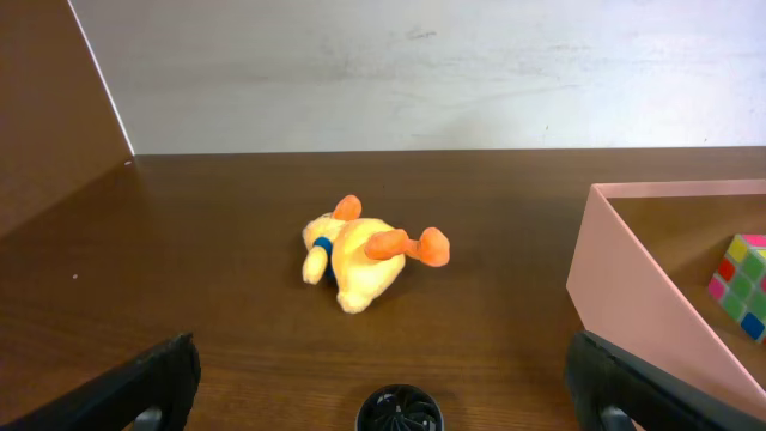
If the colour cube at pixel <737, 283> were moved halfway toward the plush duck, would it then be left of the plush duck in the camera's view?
No
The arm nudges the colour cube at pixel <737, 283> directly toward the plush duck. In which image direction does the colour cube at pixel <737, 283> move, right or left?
Left
